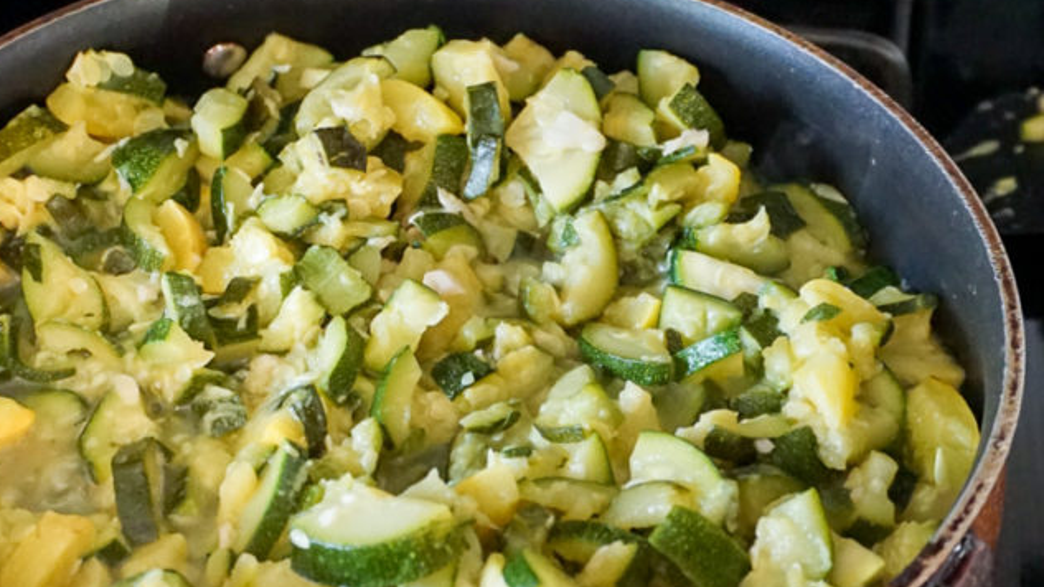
Estimate the distance that separates the zucchini slice seen at x=370, y=536 and the surface at x=446, y=262. (in inches) Round it. Number only.
5
Work out how far the sauteed zucchini is from the camera's viewpoint. (in inches) Round it. Number only.
23
Compared with the zucchini slice seen at x=370, y=536, is the surface at x=446, y=262 farther from the camera?
Yes.
If you measured straight from the surface at x=343, y=503 to the sauteed zucchini seen at x=388, y=399 with a ruler, what would you get? (in inches) Round it. Number only.
2
Which is the more faraway one, the surface at x=343, y=503 or the surface at x=1023, y=60?
surface at x=1023, y=60
Depth to the surface at x=584, y=272, please. (in inches) Round it. Number only.
24
So how far is the surface at x=1023, y=60 from the surface at x=584, y=272? (in inches) Round it. Number only.
8
